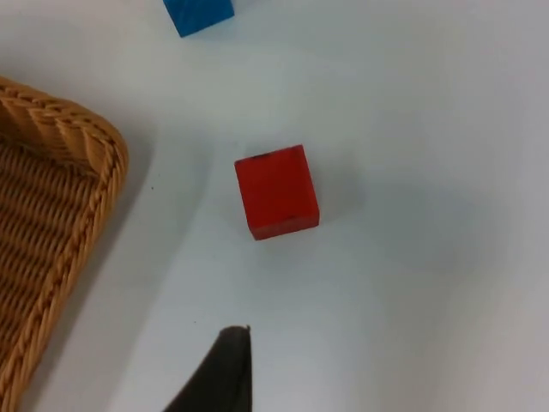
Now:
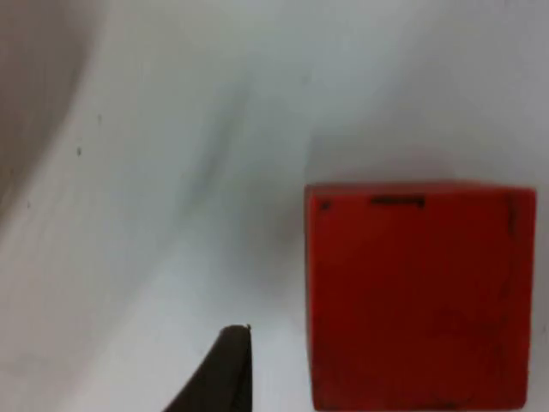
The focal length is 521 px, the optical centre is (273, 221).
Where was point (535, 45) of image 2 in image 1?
[322, 109]
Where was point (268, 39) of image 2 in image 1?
[220, 128]
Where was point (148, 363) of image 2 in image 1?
[192, 267]
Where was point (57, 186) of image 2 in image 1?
[145, 201]
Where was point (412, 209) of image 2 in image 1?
[270, 156]
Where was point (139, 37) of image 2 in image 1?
[170, 138]
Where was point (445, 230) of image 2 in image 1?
[282, 160]
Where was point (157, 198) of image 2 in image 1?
[186, 197]
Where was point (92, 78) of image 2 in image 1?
[154, 157]
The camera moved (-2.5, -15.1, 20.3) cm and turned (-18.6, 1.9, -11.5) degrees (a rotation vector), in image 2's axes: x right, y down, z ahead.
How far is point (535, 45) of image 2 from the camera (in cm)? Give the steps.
In image 1: (322, 109)
Lens distortion: small
With the camera's turn undone = (322, 109) rotated by (18.6, -1.9, 11.5) degrees = (352, -74)
Shift in x = 352 - 535 = -183 px
Pixels from centre = 352 - 273 = 79 px
Depth = (focal length * move right - pixels from centre * move ahead) / shift = (521 * (-2.5) - 79 * 20.3) / (-183) = (-1302.5 - 1603.7) / (-183) = -2906.2 / (-183) = 15.9 cm
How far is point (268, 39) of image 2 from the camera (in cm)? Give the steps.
In image 1: (220, 128)
Lens distortion: small
With the camera's turn undone = (220, 128) rotated by (18.6, -1.9, 11.5) degrees = (235, -76)
Shift in y = -76 - 39 = -115 px
Pixels from centre = -76 - 221 = -297 px
Depth = (focal length * move down - pixels from centre * move ahead) / shift = (521 * (-15.1) - (-297) * 20.3) / (-115) = (-7867.1 - (-6029.1)) / (-115) = -1838 / (-115) = 16.0 cm
